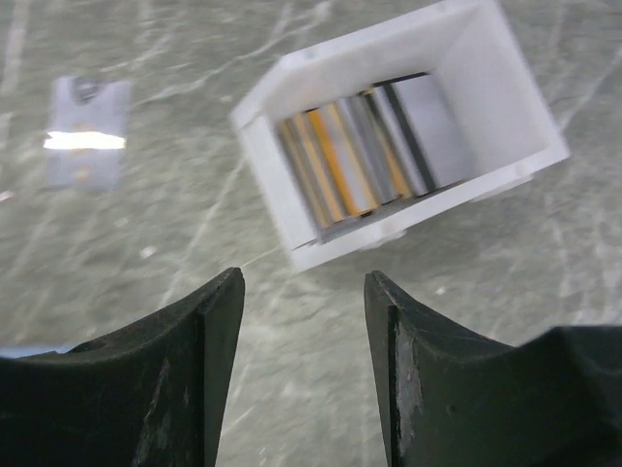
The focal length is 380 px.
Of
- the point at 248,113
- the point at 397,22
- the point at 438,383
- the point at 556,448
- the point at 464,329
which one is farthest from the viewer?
the point at 248,113

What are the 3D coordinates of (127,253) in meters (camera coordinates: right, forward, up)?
(-0.140, 0.279, -0.017)

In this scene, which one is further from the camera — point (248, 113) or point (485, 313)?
point (485, 313)

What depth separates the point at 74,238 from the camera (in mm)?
277

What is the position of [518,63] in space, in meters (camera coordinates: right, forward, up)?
(0.124, 0.235, 0.104)

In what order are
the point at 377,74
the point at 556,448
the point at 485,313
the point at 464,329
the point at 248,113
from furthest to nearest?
the point at 485,313 → the point at 377,74 → the point at 248,113 → the point at 464,329 → the point at 556,448

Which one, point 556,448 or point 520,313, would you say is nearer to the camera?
point 556,448

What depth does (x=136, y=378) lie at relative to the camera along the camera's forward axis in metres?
0.065

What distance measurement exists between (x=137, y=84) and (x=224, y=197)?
11.2 cm

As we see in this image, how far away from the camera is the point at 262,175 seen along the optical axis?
0.260 meters

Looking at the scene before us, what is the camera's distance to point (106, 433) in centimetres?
5.9

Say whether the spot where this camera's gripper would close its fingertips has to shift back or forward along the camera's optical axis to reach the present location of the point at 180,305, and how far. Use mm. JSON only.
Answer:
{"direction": "back", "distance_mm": 42}

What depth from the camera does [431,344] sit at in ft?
0.240

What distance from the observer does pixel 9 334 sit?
267 mm

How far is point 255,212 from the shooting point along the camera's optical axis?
0.951 ft

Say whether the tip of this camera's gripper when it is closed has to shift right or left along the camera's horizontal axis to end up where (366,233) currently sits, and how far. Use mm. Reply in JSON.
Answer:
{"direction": "right", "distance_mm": 30}

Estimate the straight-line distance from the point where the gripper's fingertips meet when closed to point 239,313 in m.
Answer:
0.032

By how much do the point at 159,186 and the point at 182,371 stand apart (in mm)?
228

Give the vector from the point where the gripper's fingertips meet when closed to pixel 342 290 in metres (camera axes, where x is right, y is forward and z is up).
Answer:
(0.021, 0.140, -0.028)

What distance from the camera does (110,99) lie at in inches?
11.40

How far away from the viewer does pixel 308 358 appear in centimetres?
28.2

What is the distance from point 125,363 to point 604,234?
36.6 centimetres

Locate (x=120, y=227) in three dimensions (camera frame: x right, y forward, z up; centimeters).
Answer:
(-14.6, 28.1, 0.3)

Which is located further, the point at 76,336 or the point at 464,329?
the point at 76,336

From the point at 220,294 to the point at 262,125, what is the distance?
0.158 m

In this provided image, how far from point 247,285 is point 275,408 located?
0.091m

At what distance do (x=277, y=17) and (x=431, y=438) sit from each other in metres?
0.322
